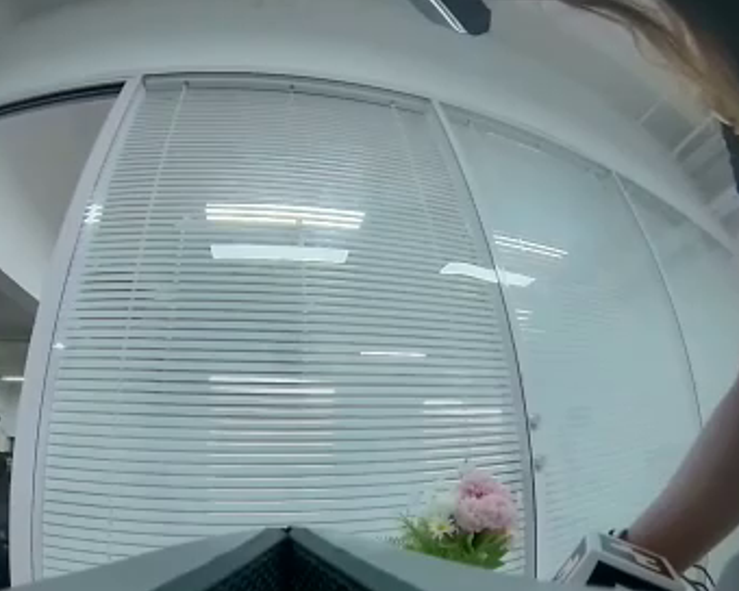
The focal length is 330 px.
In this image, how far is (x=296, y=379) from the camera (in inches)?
24.86

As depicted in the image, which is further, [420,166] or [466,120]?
[466,120]

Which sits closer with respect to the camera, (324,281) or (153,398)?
(153,398)

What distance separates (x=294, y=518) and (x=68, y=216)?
2.864 feet

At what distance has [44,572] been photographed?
26.5 cm

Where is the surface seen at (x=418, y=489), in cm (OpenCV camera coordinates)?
(11.6, 38.6, 60.0)

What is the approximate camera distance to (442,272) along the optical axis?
89.1 cm

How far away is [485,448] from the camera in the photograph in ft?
2.274

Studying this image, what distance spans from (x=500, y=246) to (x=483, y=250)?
0.235 ft

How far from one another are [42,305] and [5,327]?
3.129 metres

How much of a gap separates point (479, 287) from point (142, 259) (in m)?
0.848

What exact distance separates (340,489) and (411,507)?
0.155 metres

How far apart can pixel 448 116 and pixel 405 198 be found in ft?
1.955

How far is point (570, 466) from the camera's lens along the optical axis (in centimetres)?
73.8

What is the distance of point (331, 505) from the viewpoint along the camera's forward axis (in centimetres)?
53.2

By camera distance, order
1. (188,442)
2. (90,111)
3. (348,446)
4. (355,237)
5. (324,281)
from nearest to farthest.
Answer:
(188,442), (348,446), (324,281), (355,237), (90,111)

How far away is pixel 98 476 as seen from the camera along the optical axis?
40.4 centimetres

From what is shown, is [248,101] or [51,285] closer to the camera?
[51,285]

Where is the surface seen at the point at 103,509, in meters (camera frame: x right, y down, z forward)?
(-0.473, 0.376, 0.378)

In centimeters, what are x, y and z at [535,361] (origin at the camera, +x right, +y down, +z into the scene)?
(44.1, 15.7, 84.3)

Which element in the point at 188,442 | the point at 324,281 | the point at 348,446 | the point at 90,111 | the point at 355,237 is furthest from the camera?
the point at 90,111

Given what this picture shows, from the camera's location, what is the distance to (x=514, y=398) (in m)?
0.775

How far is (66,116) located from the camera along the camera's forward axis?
95.0 centimetres
